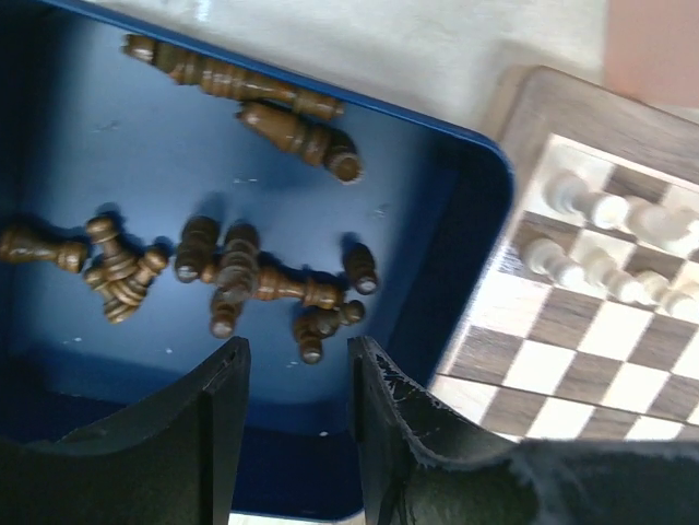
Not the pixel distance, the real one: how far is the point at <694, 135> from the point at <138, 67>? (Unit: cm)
Roughly 23.3 centimetres in a straight line.

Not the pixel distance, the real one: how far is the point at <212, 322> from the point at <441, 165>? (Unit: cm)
Roughly 12.5 centimetres in a straight line.

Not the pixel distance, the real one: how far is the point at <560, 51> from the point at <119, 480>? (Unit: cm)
Roughly 22.7 centimetres in a straight line.

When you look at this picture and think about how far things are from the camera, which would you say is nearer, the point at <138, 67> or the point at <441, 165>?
The point at <138, 67> is nearer the lens.

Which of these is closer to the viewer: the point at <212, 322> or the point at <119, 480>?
Looks like the point at <119, 480>.

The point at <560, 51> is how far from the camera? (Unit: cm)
About 20.7 centimetres from the camera.

